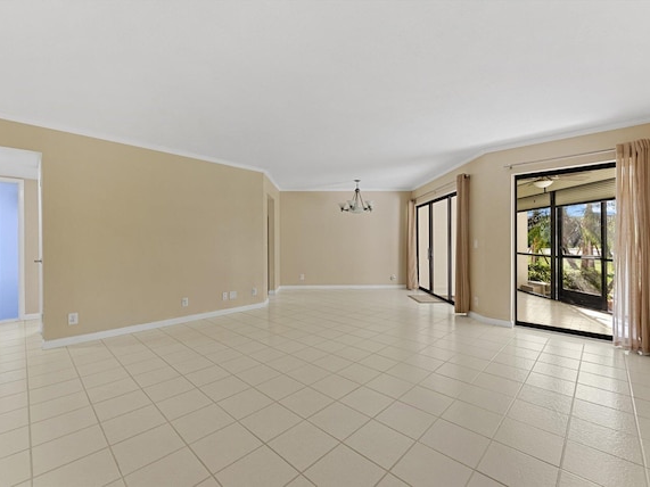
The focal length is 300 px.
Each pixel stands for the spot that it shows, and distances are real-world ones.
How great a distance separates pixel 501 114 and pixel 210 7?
3.04 meters

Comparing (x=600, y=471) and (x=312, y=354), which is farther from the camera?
(x=312, y=354)

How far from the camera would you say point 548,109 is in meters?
3.21

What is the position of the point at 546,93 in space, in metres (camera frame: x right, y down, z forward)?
(2.09, -1.41, 2.85)

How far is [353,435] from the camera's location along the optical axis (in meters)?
1.98

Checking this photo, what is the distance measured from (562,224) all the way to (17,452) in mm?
7924

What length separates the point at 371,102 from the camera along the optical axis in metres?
3.02

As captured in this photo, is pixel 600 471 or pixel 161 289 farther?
pixel 161 289

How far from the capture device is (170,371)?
116 inches

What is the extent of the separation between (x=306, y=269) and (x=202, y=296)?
3.59 metres

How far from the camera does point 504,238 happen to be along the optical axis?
4512 mm

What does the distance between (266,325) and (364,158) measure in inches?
124

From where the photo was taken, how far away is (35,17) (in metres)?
1.87

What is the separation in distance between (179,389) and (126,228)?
8.47ft

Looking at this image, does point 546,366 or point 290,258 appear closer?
point 546,366

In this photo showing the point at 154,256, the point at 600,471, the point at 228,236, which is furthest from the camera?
the point at 228,236

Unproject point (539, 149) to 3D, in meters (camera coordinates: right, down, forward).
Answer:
(2.97, -1.31, 4.21)

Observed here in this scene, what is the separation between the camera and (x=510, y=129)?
3.79 m

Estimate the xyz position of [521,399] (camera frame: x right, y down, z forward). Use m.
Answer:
(1.57, 1.25, 2.41)

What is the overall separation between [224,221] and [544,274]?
664 centimetres

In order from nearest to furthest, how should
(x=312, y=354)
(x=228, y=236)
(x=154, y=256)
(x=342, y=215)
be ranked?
(x=312, y=354)
(x=154, y=256)
(x=228, y=236)
(x=342, y=215)

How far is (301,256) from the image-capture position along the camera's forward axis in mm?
8154

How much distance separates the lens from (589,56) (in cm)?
227
